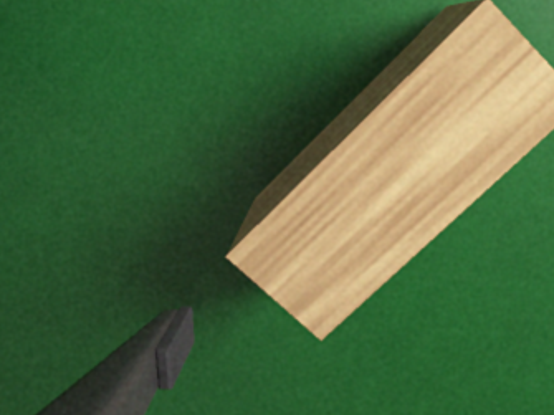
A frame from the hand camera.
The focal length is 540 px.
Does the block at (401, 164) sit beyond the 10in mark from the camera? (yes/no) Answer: no
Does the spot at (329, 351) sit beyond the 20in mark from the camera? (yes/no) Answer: no
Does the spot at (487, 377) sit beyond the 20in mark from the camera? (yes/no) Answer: no
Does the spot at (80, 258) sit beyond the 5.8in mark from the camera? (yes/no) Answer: yes
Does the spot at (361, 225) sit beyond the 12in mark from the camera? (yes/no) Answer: no
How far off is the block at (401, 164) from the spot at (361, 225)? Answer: approx. 24mm
